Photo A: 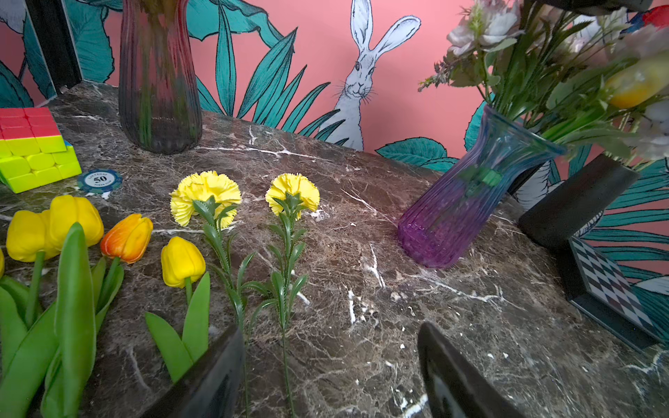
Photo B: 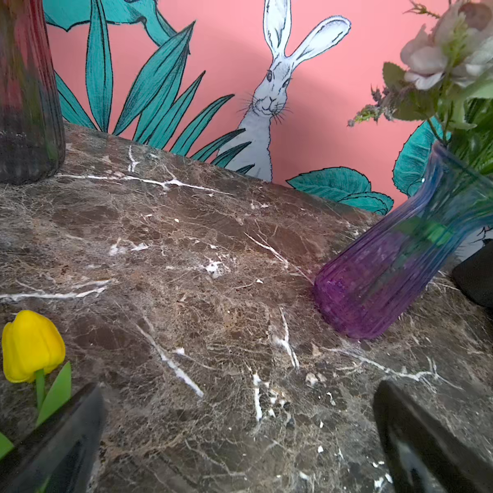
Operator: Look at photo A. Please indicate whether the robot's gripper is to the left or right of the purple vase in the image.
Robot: left
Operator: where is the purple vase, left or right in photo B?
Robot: right
